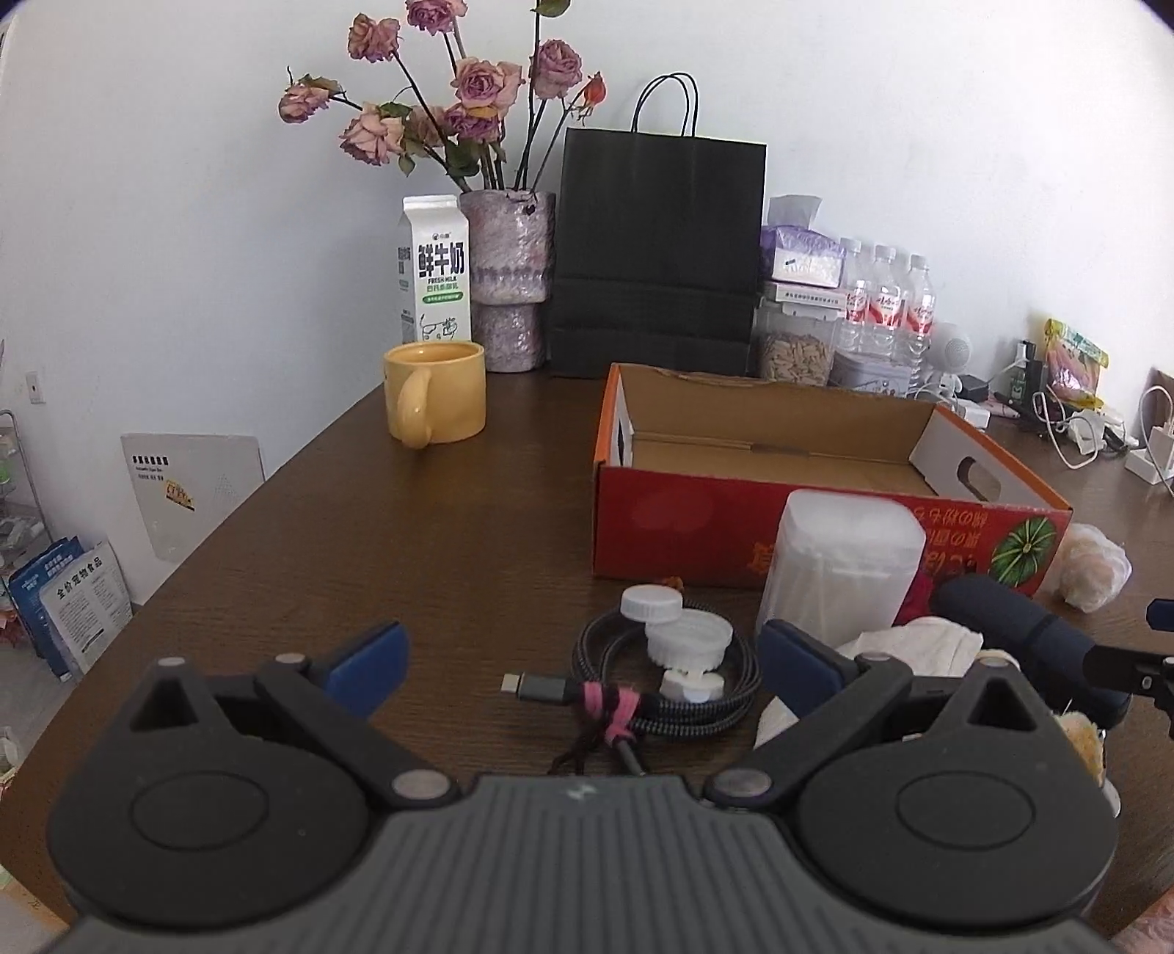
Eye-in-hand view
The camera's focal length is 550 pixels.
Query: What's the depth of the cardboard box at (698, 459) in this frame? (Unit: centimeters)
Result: About 47.4 centimeters.
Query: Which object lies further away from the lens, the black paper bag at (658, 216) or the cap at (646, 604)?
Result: The black paper bag.
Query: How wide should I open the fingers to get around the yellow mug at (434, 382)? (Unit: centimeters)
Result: About 9.1 centimeters.
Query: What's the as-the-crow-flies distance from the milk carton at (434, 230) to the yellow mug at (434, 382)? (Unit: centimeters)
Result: About 24.6 centimeters.
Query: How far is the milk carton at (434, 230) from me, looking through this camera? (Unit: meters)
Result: About 0.571 meters.
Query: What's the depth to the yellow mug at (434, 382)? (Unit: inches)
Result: About 17.8 inches.
